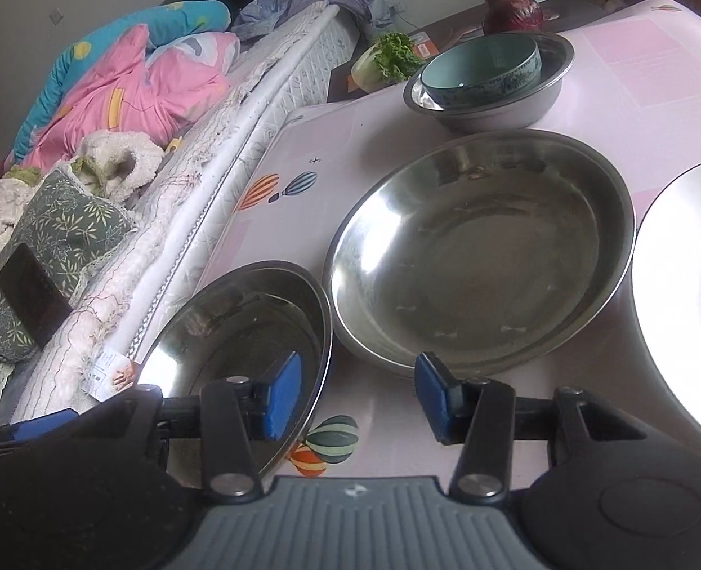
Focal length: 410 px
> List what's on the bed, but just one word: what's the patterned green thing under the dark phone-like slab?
pillow
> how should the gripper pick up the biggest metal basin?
pinch it by the rim
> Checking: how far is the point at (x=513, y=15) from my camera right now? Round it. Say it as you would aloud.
forty-eight centimetres
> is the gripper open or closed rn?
open
